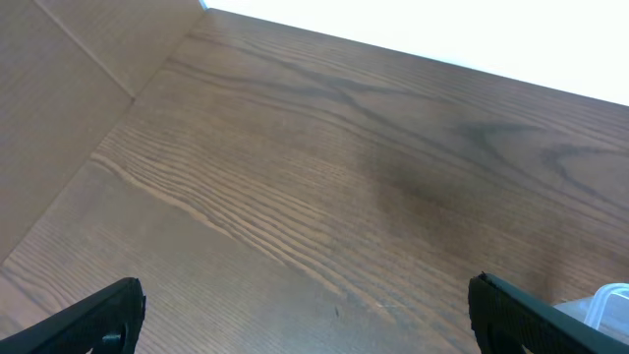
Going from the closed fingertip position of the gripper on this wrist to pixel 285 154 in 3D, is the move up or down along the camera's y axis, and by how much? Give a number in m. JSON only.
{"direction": "up", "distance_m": 0.065}

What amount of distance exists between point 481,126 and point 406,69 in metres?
0.136

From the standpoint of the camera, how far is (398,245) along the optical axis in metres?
0.367

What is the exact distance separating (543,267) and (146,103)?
0.600 m

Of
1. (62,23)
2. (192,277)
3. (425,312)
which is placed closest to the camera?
(425,312)

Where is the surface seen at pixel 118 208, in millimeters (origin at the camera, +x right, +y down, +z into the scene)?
(-284, 45, 454)

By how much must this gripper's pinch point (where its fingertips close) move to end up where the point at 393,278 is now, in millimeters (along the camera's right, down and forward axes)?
(86, 78, 258)

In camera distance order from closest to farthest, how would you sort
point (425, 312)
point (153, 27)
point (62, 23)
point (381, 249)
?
1. point (425, 312)
2. point (381, 249)
3. point (62, 23)
4. point (153, 27)

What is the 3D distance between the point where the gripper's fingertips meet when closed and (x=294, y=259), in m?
0.294

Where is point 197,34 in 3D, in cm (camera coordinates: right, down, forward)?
(-22.0, -26.2, 58.3)

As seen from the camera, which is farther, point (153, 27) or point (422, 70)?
point (153, 27)

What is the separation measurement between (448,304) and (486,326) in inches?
10.96

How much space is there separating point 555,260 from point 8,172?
0.679m

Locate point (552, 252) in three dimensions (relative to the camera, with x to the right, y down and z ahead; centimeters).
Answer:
(25.1, 7.9, 33.6)

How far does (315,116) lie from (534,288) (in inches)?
13.05

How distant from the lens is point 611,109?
38.8cm

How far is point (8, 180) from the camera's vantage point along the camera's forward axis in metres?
0.428

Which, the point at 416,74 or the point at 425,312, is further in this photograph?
the point at 416,74

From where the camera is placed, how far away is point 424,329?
12.89 inches

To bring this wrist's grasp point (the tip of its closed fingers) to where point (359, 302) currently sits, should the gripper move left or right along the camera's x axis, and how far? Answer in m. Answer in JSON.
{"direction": "right", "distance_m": 0.047}

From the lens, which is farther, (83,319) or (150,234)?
(150,234)

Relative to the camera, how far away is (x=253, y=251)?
0.394 meters

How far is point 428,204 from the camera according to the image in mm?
380

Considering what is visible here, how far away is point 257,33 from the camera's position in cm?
55.5

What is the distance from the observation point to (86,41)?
17.82 inches

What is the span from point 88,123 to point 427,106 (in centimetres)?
50.8

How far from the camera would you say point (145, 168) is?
476 millimetres
